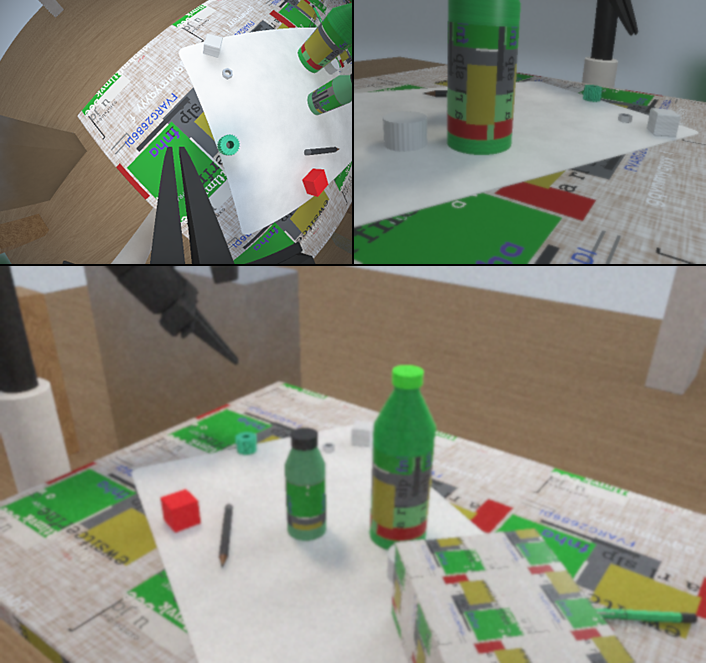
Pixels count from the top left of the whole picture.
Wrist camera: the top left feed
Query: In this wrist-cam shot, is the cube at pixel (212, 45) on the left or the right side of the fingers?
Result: Right.
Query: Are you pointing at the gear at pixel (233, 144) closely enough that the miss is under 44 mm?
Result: Nope.
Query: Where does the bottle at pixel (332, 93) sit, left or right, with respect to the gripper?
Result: Right.
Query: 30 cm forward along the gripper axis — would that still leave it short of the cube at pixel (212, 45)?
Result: Nope.
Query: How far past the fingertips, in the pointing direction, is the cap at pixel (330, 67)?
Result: ~0.119 m.
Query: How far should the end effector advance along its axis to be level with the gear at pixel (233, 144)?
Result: ~0.062 m.
